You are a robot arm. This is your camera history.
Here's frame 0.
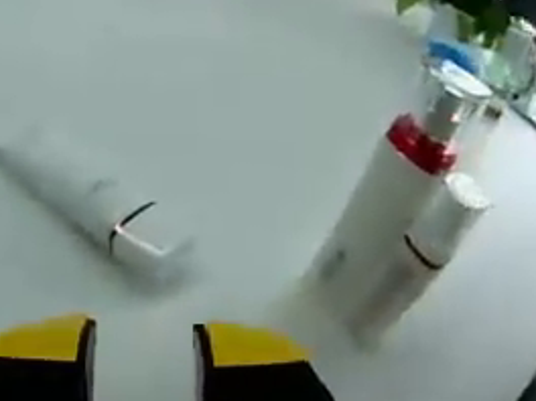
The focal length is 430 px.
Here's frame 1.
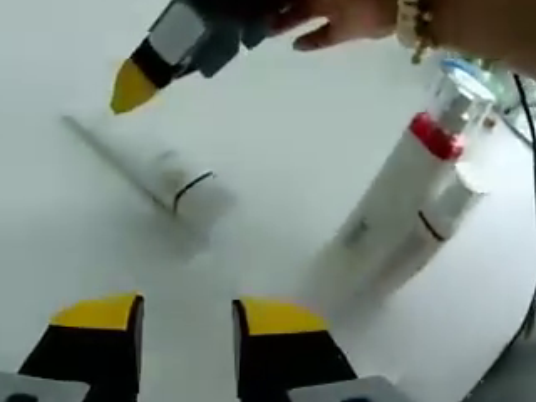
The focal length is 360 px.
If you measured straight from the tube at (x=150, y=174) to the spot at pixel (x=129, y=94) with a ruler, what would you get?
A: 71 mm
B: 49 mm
A: 71 mm
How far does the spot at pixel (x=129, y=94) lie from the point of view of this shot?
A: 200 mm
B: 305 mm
A: 200 mm
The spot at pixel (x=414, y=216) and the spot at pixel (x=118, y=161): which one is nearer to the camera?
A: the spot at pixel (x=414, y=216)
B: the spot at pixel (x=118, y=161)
A: the spot at pixel (x=414, y=216)
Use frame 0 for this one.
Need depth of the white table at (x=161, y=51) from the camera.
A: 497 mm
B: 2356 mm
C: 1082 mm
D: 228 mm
A: 497 mm
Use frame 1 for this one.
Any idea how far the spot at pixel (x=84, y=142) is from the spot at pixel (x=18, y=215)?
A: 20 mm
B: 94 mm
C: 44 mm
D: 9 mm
B: 94 mm
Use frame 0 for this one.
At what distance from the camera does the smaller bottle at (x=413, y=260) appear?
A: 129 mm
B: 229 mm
B: 229 mm
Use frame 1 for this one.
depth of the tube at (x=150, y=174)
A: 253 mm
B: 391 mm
A: 253 mm
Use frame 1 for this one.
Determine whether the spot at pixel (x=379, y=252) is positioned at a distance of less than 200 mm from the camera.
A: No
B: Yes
A: No
